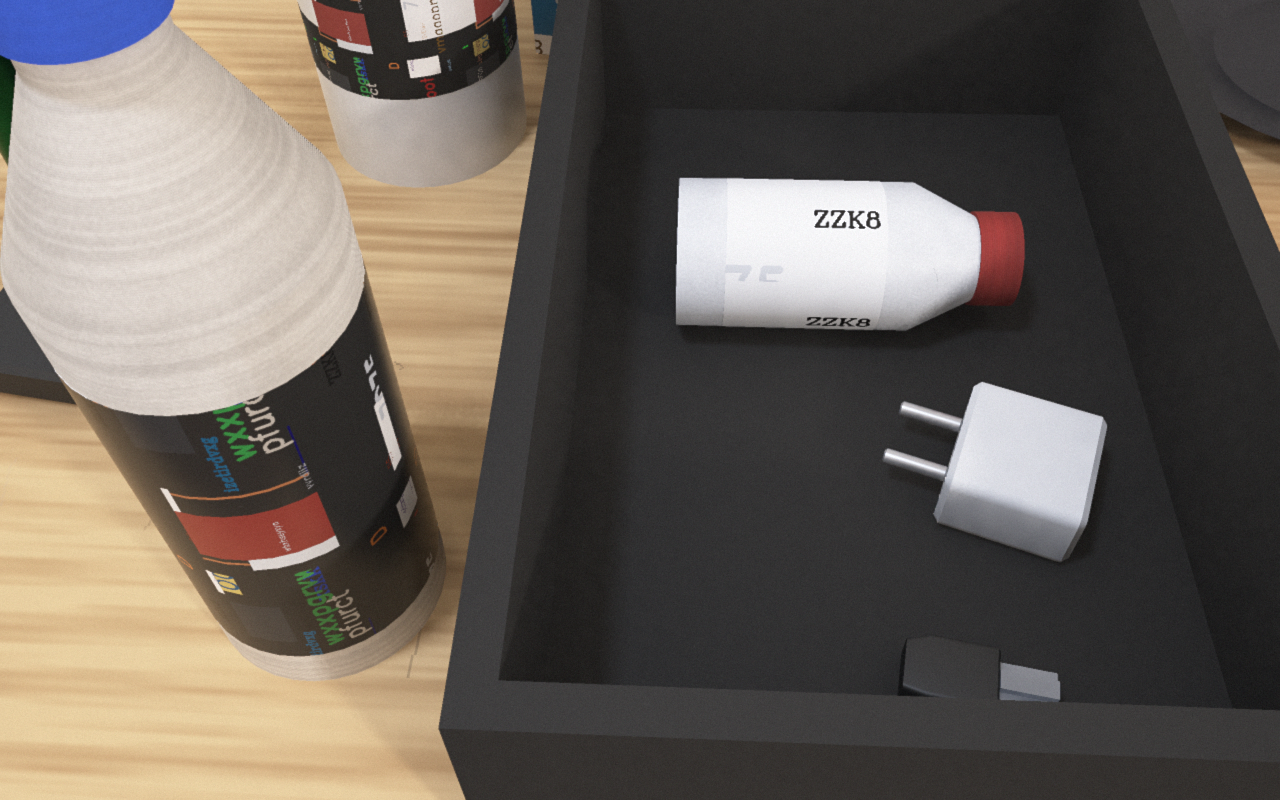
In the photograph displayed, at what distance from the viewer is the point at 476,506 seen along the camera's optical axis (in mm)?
251

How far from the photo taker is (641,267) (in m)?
0.399

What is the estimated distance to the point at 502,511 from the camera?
9.86 inches

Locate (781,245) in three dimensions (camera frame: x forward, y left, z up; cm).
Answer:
(34.5, -4.3, 4.7)

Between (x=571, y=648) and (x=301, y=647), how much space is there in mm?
70

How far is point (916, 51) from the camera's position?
16.89 inches

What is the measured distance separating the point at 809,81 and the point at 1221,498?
0.730 ft

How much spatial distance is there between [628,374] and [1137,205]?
17.3cm

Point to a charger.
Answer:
[1014,469]

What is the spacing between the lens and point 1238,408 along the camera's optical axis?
0.971ft

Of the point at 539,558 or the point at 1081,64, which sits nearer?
the point at 539,558

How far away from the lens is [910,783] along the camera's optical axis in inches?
9.06

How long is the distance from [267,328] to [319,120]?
10.84 inches

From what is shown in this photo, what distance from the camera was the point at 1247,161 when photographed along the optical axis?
43.4cm

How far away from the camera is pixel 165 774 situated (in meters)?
0.291

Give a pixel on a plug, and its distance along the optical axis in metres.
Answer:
[969,672], 0.289 metres

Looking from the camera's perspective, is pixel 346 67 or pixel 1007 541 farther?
pixel 346 67

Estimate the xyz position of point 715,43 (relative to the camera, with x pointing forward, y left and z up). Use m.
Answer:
(0.430, -0.029, 0.135)
